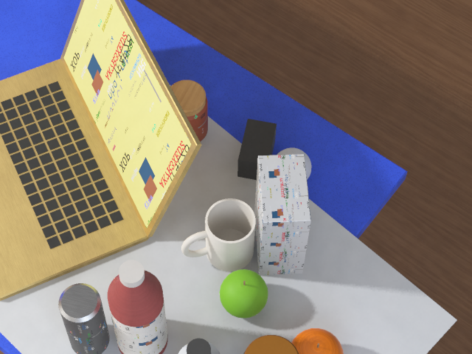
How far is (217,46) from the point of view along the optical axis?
2729 mm

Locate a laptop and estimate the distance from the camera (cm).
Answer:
[87,150], 159.7 cm

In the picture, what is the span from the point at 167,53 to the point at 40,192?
31.2 cm

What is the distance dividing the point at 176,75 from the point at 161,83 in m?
0.256

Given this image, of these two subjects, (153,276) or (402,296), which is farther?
(402,296)

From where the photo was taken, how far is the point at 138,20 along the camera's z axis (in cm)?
173.7

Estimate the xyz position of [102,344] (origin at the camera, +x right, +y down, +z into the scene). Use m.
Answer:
(-0.177, 0.222, 1.431)

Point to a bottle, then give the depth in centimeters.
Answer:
[138, 310], 130.9 centimeters

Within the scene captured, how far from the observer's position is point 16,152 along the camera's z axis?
1.596 m

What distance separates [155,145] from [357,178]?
0.320m

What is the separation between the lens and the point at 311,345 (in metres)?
1.396

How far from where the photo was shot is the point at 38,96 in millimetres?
1645

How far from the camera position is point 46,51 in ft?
5.592

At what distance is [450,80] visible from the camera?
8.821ft

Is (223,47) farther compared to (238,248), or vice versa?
(223,47)

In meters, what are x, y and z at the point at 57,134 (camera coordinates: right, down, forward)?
(-0.266, -0.063, 1.612)

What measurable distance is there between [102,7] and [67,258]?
358mm

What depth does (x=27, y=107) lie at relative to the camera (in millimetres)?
1634

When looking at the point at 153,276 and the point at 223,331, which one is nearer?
the point at 153,276
